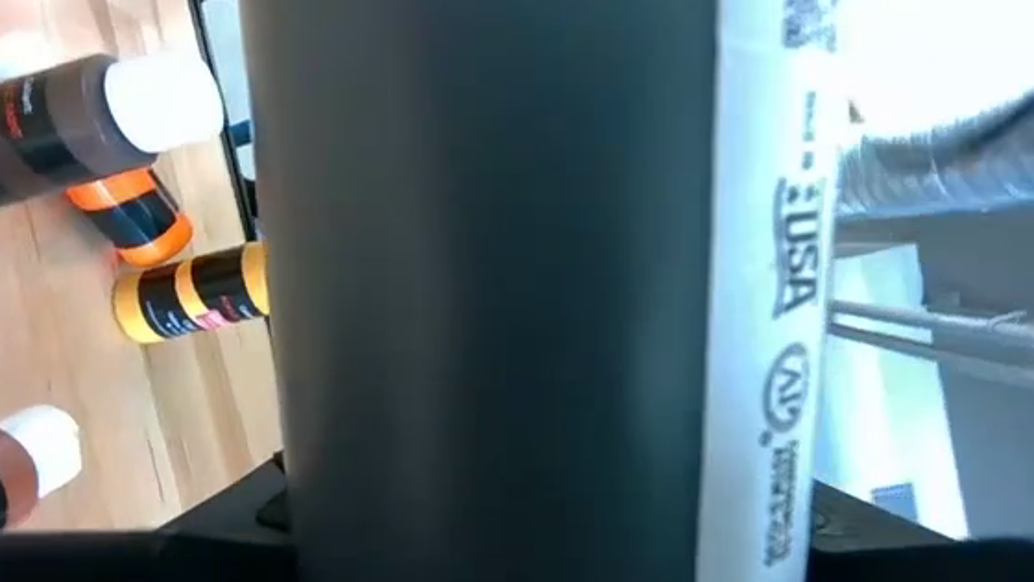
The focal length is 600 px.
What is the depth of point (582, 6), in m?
0.041
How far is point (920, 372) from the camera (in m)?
2.105
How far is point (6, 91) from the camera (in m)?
0.163
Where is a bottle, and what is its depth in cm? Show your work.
Pixel: (202, 292)
Opposite edges: (185, 261), (202, 329)
Apparent size = sqrt((202 - 185)^2 + (329 - 261)^2) = 70 px
Physical size: about 3.1 cm
Distance = focal length * physical size / apparent size = 600 * 3.1 / 70 = 26.6 cm
